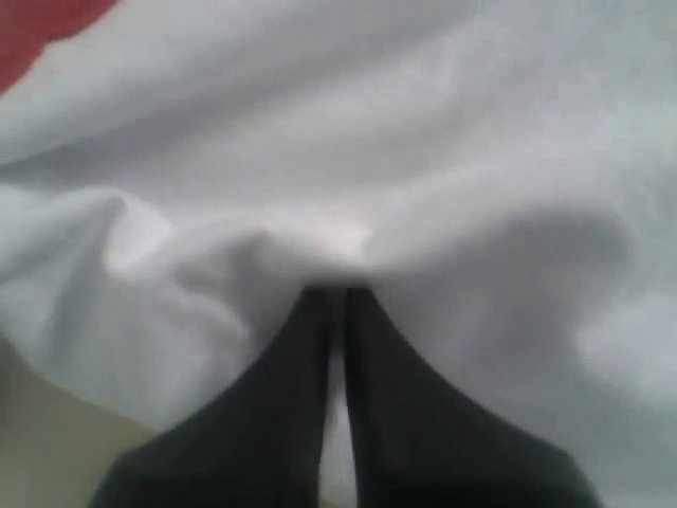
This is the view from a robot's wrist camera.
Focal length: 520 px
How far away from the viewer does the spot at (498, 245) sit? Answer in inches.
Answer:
about 5.2 in
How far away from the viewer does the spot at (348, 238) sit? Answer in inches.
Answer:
about 5.1 in
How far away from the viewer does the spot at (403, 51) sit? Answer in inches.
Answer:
about 5.0 in
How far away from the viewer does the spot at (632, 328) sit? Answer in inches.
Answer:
about 5.5 in
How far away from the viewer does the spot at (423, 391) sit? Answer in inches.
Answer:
about 3.3 in
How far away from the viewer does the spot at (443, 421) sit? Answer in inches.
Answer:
about 2.9 in
